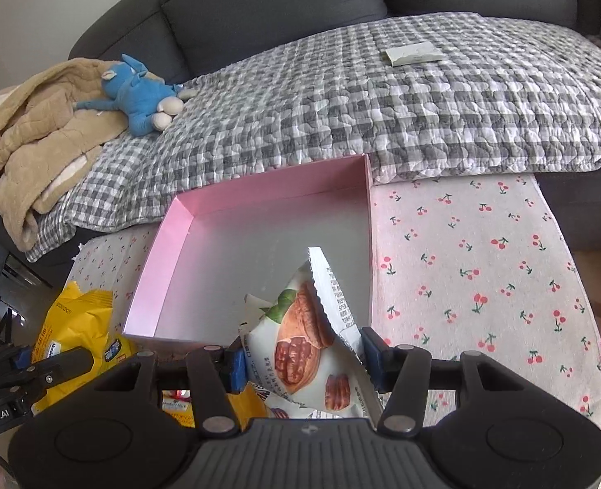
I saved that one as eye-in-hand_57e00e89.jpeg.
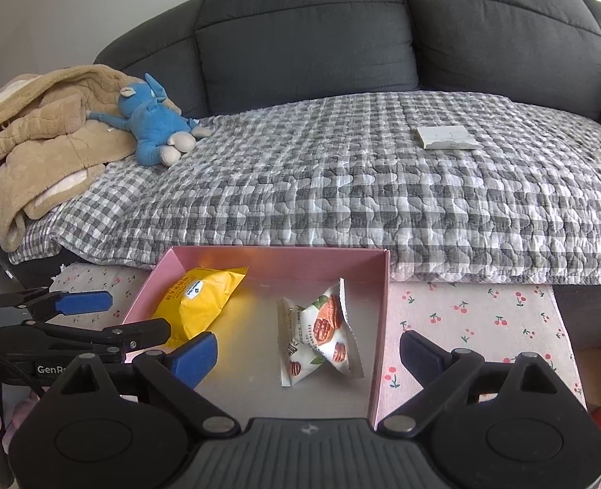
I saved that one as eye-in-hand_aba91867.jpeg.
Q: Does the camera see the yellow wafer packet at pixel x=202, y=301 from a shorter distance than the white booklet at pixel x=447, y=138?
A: Yes
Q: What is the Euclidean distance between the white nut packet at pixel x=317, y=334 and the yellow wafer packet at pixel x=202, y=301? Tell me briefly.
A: The distance is about 12.8 centimeters.
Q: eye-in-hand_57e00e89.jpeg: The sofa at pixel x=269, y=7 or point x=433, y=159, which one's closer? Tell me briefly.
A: I'd say point x=433, y=159.
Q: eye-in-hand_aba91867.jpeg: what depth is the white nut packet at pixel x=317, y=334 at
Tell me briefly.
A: It's about 21.7 centimeters away.
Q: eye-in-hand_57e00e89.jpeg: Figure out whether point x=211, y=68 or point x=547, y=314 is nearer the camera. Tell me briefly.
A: point x=547, y=314
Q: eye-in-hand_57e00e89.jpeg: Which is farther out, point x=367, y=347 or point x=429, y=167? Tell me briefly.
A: The farther one is point x=429, y=167.
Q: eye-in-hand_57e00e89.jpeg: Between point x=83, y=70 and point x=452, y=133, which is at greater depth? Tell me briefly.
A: Point x=83, y=70, by depth.
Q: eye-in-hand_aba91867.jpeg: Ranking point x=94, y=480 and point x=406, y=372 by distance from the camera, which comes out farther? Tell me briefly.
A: That would be point x=406, y=372.
